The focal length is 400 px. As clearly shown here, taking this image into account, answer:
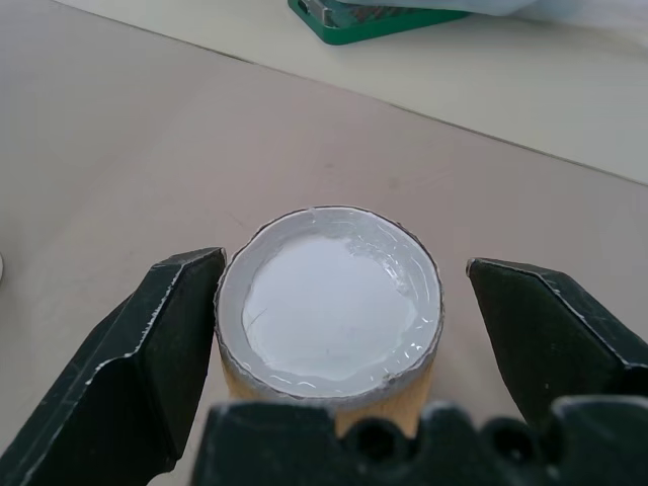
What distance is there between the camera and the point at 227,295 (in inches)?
3.43

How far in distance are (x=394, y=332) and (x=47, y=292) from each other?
0.585 feet

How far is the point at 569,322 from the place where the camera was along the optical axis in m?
0.07

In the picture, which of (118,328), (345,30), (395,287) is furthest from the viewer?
(345,30)

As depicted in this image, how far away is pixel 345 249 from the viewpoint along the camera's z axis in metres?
0.10

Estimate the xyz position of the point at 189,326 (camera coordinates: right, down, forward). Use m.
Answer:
(-0.025, 0.016, 0.077)

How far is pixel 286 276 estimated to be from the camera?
91 millimetres

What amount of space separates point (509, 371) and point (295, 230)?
5.7 cm

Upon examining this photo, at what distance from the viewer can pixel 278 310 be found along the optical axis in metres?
0.09

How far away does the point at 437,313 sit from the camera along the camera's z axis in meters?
0.08

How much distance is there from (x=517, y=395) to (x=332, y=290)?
4.3 cm

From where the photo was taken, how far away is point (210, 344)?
0.09m

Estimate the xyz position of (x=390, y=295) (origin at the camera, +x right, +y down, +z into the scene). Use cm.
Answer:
(1.5, 1.2, 8.8)

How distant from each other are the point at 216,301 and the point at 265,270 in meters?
0.01

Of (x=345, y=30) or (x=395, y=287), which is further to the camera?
(x=345, y=30)

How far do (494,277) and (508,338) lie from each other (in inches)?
0.53

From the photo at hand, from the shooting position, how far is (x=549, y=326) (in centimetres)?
7.0

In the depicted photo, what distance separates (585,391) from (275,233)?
67 millimetres

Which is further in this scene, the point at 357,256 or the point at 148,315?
the point at 357,256

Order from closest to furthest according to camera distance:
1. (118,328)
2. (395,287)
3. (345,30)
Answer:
(118,328) → (395,287) → (345,30)

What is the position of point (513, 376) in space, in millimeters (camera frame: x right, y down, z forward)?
(40, 28, 83)

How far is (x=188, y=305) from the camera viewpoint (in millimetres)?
77

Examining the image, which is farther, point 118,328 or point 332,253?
point 332,253
